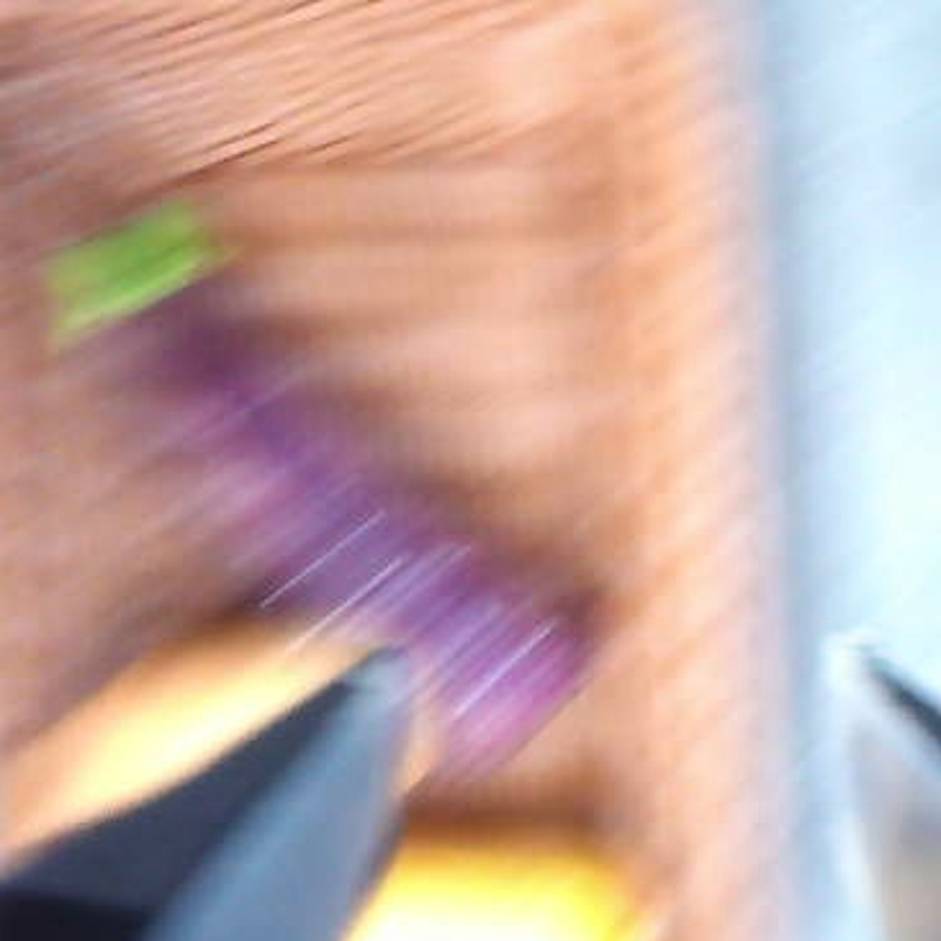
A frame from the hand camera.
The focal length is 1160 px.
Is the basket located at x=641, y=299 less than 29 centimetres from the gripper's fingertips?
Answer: yes
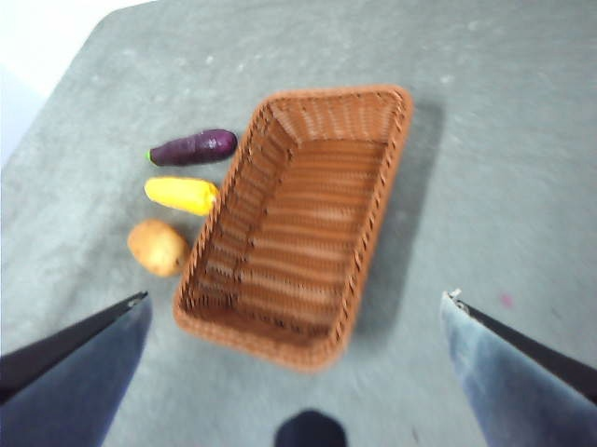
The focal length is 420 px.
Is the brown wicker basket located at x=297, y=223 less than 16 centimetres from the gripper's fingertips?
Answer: no
